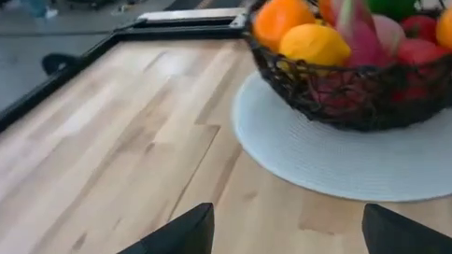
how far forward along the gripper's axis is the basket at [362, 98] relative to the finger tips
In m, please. The basket at [362, 98]: 0.209 m.
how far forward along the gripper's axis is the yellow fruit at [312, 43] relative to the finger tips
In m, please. The yellow fruit at [312, 43]: 0.223 m.
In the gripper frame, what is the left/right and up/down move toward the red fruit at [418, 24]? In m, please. Move 0.183 m to the right and 0.090 m up.
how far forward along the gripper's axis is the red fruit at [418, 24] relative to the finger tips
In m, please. The red fruit at [418, 24]: 0.313 m.
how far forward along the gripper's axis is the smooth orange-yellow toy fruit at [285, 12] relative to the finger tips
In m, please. The smooth orange-yellow toy fruit at [285, 12]: 0.260 m.
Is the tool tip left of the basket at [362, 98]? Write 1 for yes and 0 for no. 1
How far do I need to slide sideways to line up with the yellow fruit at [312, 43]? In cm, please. Roughly 3.8 cm to the right.
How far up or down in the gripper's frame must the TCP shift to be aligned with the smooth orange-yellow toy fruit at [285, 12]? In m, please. The gripper should go 0.097 m up.
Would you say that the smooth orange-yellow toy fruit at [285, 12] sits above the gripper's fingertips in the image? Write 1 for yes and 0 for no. 1.
